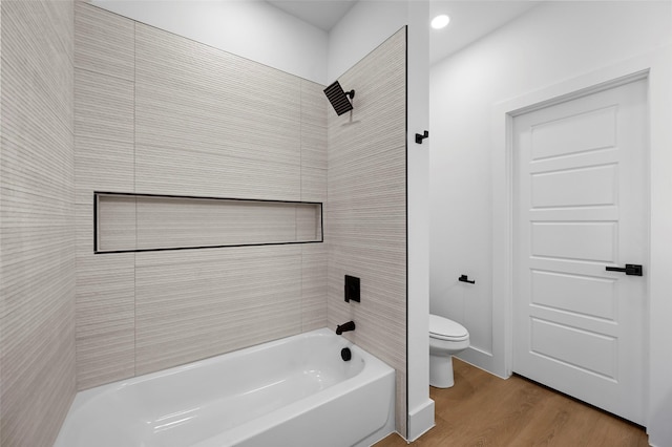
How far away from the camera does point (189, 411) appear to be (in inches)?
60.2

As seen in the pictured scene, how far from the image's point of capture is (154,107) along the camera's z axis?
1.51m

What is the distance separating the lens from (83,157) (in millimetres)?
1333

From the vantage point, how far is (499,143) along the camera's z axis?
7.04ft

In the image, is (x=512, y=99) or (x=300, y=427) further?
(x=512, y=99)

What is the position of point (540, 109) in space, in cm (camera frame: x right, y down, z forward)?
(147, -82, 201)

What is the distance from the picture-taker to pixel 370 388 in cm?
143

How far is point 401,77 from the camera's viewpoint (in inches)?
60.0

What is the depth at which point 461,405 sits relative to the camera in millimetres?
1804

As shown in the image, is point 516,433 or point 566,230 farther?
point 566,230

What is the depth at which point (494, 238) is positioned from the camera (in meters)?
2.18

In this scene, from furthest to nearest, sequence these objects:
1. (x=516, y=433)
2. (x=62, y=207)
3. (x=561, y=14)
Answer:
(x=561, y=14)
(x=516, y=433)
(x=62, y=207)

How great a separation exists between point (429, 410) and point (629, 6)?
8.37 ft

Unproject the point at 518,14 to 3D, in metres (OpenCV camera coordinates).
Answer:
(1.33, -1.53, 2.04)

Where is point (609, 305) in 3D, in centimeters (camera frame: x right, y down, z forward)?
(168, 51, 171)

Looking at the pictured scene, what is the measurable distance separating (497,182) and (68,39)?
265 cm

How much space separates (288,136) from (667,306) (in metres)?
2.35

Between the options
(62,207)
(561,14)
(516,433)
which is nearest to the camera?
(62,207)

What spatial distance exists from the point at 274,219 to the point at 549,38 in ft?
7.41

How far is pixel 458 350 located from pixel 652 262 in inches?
45.9

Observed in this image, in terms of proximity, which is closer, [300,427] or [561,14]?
[300,427]

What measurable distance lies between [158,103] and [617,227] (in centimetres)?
276

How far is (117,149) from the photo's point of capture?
1410mm
